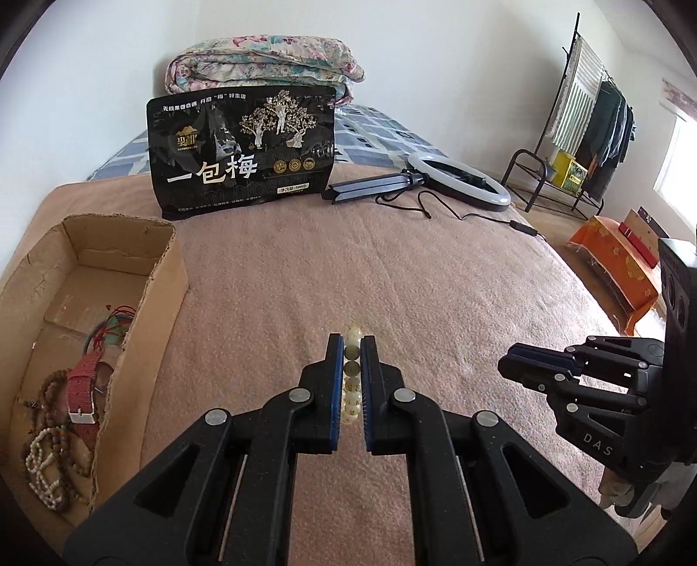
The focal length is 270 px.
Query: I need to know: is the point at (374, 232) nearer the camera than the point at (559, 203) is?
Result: yes
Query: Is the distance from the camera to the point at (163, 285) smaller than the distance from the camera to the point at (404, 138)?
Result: yes
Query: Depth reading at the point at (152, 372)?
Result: approximately 135 millimeters
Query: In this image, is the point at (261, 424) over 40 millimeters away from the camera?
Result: yes
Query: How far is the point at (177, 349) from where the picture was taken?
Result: approximately 165 millimeters
